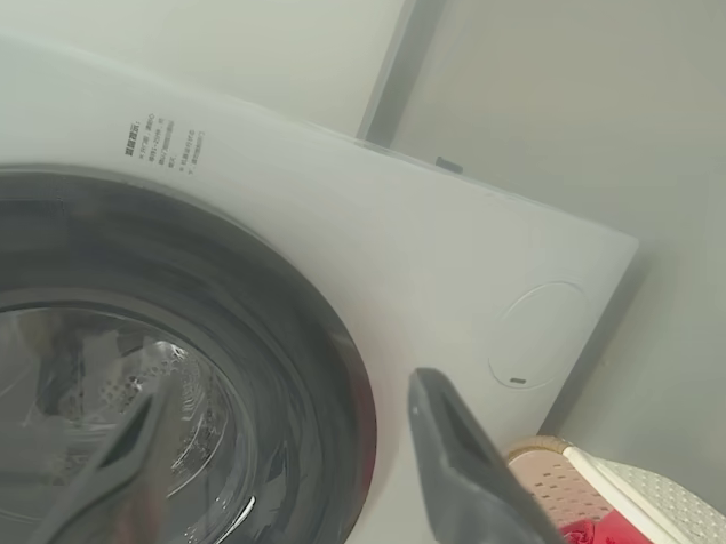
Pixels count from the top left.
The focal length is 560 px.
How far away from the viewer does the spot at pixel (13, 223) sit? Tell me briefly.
About 11.6 inches from the camera.
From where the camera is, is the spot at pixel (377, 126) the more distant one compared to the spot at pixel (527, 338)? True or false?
true
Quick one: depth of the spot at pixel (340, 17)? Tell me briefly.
Approximately 37.3 inches.
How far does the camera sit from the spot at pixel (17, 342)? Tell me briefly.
It's 15.4 inches away.
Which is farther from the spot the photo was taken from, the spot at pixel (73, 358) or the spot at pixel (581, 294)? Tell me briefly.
The spot at pixel (581, 294) is further.
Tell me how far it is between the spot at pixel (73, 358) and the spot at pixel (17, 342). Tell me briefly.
Looks like 1.7 inches.
